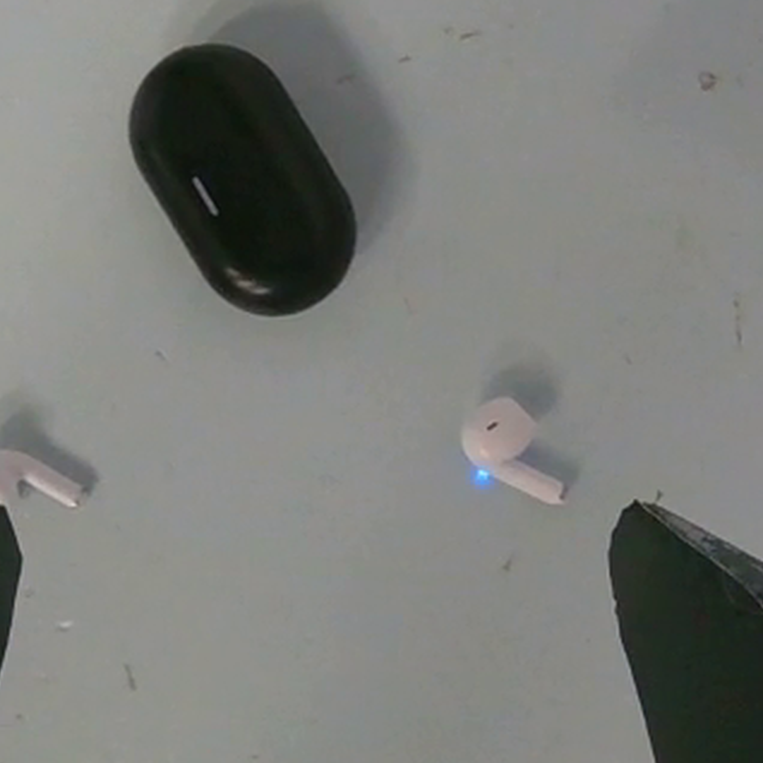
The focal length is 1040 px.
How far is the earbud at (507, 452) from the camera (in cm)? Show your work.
Physical size: about 2.6 cm
Edges: (483, 404), (530, 496)
Apparent size = sqrt((530 - 483)^2 + (496 - 404)^2) = 103 px
Distance = focal length * physical size / apparent size = 1040 * 2.6 / 103 = 26.3 cm
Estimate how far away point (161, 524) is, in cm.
27.6
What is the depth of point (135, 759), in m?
0.29
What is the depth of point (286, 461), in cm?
26.9
